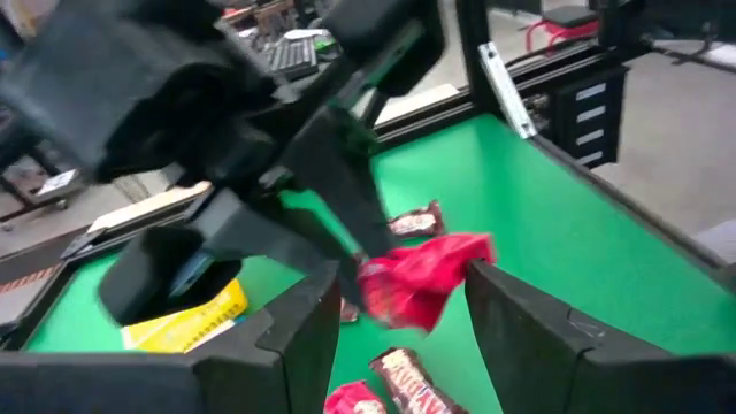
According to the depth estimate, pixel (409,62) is one hundred seventy-three millimetres from the camera.
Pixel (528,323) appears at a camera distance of seventy-two millimetres.
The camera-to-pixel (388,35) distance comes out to one hundred thirty-two millimetres.
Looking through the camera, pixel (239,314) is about four hundred three millimetres away.
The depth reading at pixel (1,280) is two thousand seven hundred thirty-three millimetres.
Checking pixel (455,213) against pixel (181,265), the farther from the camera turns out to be pixel (455,213).
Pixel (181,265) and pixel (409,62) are one hundred thirty-eight millimetres apart.
